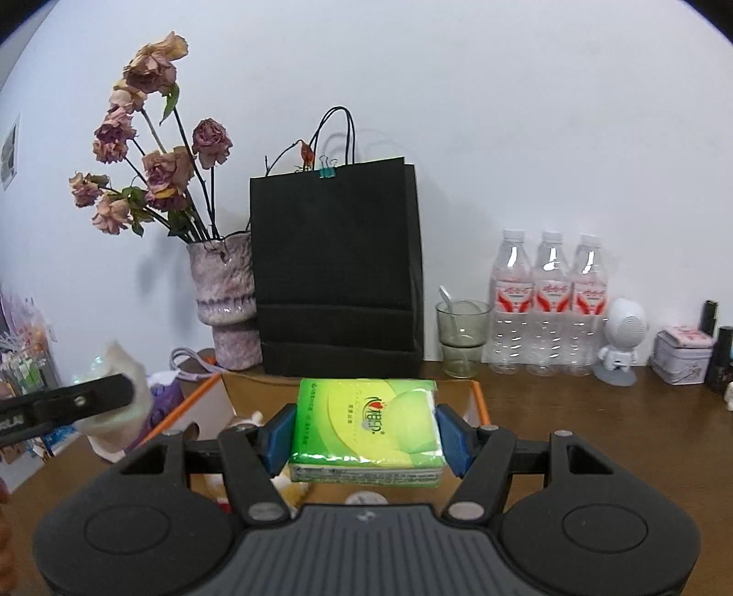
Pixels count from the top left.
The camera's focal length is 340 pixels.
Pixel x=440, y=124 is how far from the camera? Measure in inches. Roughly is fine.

18 inches

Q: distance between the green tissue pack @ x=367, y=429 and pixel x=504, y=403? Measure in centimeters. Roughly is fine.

38 centimeters

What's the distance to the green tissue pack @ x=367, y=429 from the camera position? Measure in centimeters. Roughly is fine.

13 centimeters

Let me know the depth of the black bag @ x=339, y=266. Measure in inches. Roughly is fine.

19 inches

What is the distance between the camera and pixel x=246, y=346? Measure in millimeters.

591 millimeters

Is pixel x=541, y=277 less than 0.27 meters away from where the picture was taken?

No

